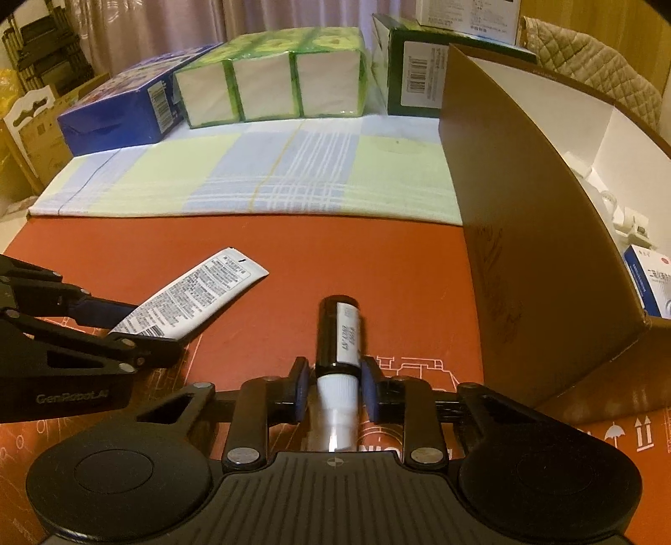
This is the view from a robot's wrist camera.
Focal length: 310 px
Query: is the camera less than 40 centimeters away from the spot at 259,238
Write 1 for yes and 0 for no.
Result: 1
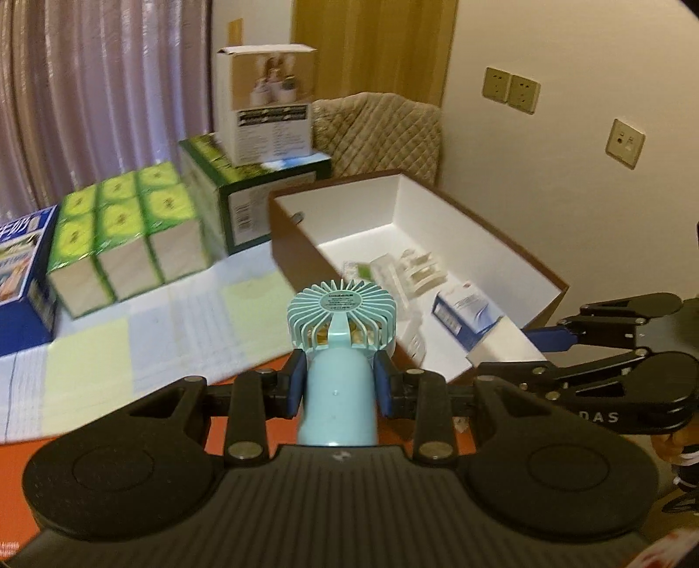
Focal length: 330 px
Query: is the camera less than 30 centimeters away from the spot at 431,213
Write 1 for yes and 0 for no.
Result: 0
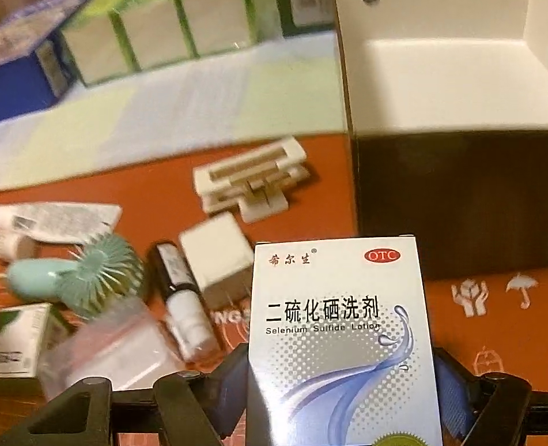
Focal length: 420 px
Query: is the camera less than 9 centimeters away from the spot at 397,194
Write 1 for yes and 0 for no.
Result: 0
